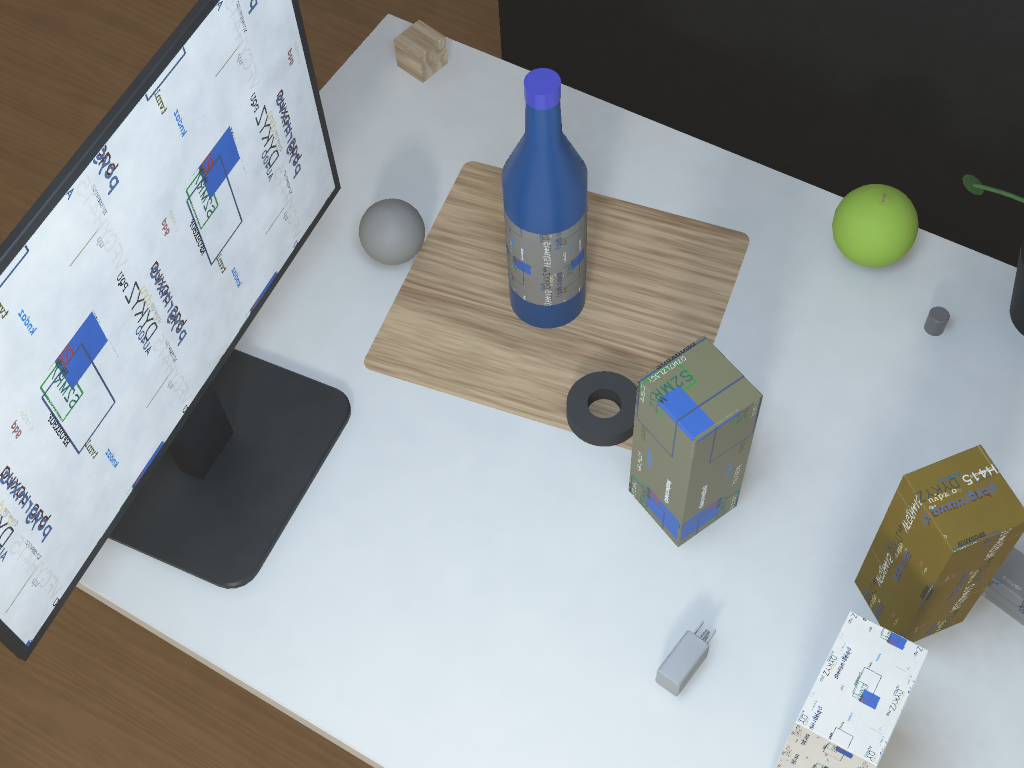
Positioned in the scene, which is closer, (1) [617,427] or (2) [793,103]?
(1) [617,427]

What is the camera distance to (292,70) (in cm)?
109.1

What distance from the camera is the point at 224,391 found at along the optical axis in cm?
127.2

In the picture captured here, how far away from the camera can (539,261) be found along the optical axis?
1215 mm

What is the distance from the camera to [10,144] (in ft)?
7.578

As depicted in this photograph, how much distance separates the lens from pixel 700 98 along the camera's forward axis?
1.756 metres

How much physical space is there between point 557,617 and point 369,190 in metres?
0.519

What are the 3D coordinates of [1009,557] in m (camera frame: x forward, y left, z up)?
(1.124, -0.421, -0.147)

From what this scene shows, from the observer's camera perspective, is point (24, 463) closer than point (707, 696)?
Yes

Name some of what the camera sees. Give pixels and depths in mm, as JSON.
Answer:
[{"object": "block", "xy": [421, 51], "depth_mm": 1456}]

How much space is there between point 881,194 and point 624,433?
34.7cm

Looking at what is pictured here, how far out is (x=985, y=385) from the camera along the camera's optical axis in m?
1.255

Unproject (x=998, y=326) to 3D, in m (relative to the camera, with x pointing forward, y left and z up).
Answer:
(1.289, -0.473, 0.056)

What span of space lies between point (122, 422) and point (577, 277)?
1.470 ft

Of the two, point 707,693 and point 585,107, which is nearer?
point 707,693

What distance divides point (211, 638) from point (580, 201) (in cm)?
49.9

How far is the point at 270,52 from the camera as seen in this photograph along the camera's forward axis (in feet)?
3.438

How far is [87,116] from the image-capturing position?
233.7cm
